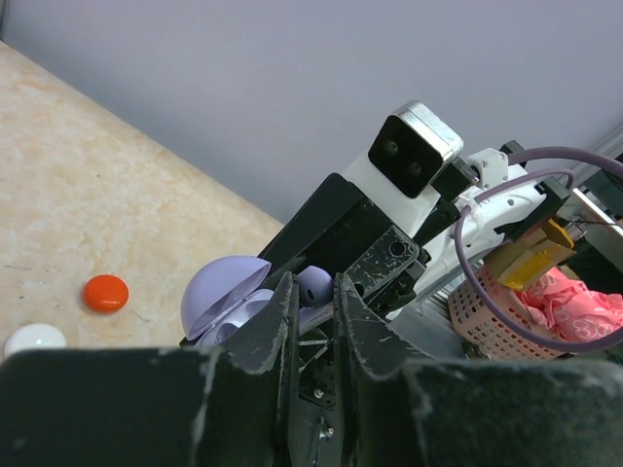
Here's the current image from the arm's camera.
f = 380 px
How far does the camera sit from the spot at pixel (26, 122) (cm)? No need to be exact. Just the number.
57
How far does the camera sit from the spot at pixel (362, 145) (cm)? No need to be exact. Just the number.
74
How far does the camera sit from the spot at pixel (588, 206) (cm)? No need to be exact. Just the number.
87
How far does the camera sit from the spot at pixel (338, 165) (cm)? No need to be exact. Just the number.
77
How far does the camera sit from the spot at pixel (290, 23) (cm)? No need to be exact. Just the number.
64
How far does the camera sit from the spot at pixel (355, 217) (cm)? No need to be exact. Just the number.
22
